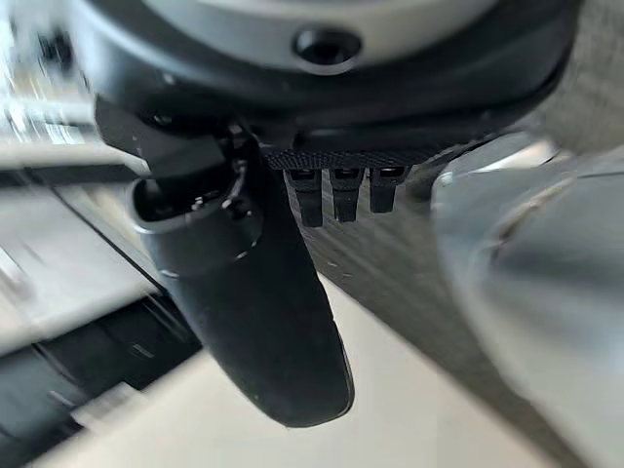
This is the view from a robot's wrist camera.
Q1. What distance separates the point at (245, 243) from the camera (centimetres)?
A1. The point at (245, 243) is at a depth of 6.3 cm.

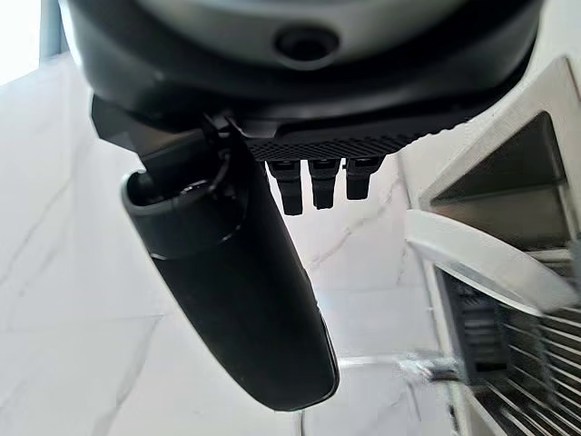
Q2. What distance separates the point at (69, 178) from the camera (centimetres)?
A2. The point at (69, 178) is at a depth of 74.4 cm.

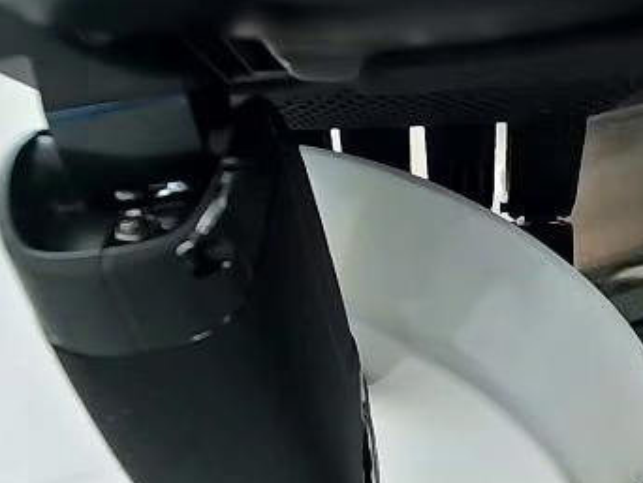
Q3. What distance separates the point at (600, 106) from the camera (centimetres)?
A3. The point at (600, 106) is at a depth of 7.9 cm.

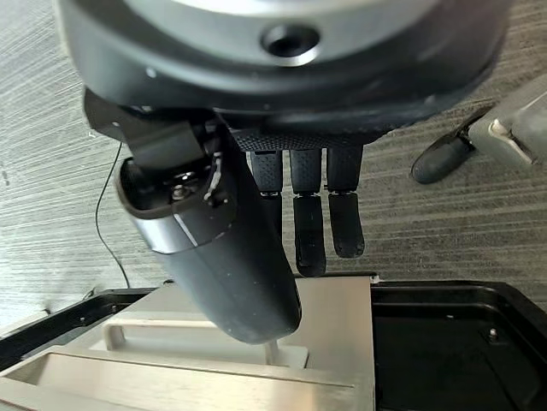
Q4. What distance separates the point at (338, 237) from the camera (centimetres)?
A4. The point at (338, 237) is at a depth of 14.3 cm.

